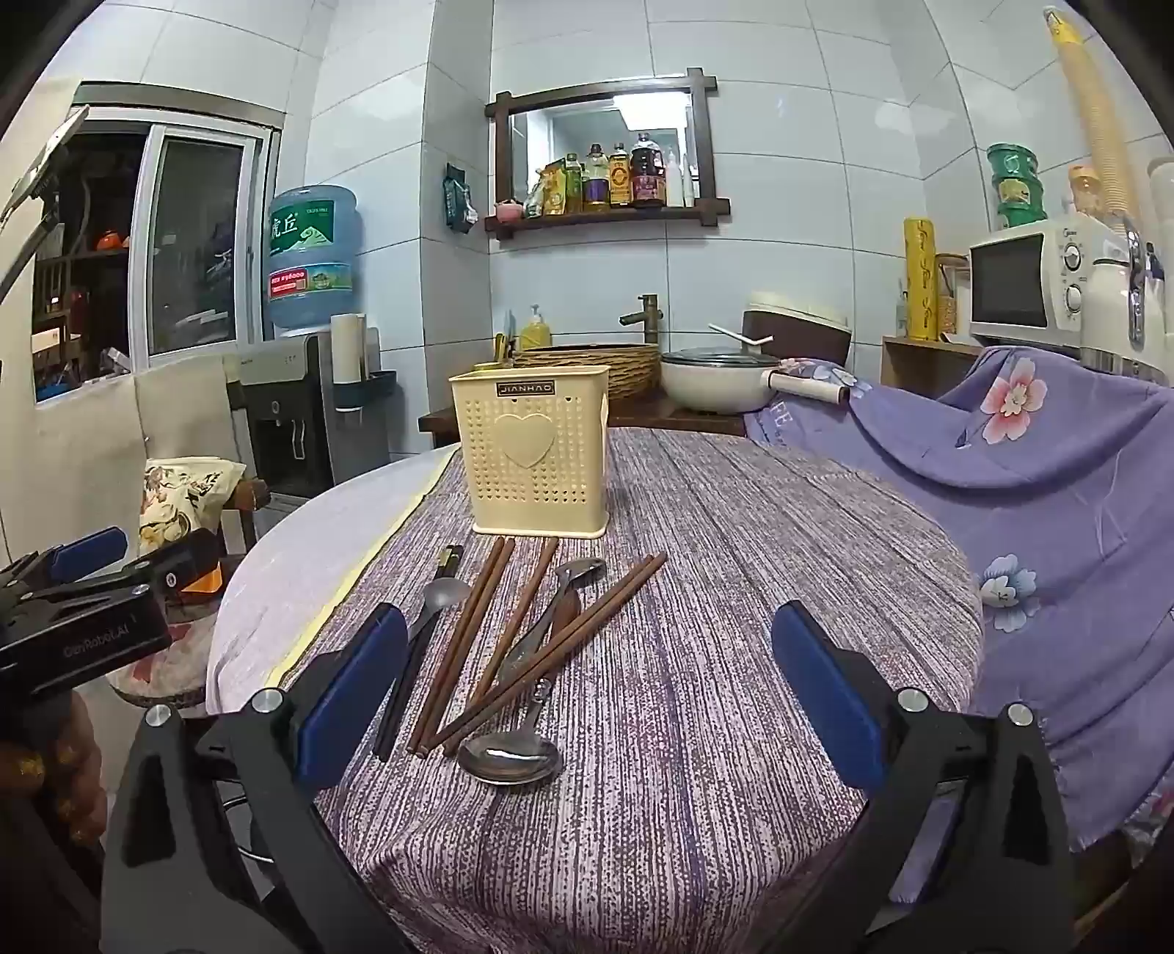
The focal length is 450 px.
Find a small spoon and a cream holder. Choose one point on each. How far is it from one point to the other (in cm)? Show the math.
Small spoon: pixel (442, 595), depth ~ 32.2 cm
Cream holder: pixel (533, 451), depth ~ 40.4 cm
Gap in the image plane ~ 12.8 cm
Depth gap = 40.4 - 32.2 = 8.2 cm
Distance = sqrt(gap in the image plane**2 + depth gap**2) = sqrt(12.8**2 + 8.2**2) = 15.2 cm
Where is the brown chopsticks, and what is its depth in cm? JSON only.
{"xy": [469, 638], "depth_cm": 27.8}
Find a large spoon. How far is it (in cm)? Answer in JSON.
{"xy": [511, 756], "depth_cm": 16.7}
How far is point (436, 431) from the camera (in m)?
1.095
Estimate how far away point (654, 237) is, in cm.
124.6
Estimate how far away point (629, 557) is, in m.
0.385
